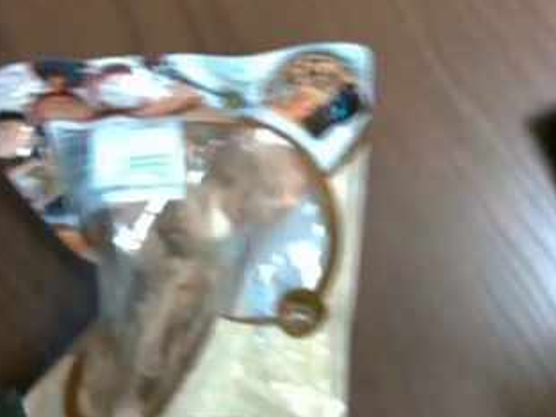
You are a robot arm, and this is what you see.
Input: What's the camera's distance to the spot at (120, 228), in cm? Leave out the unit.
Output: 22.5
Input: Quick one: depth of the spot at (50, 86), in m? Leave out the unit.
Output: 0.232
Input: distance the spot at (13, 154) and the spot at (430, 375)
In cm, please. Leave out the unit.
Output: 19.9
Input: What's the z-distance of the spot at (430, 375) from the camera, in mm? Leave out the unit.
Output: 264
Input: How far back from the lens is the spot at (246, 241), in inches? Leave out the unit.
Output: 9.8
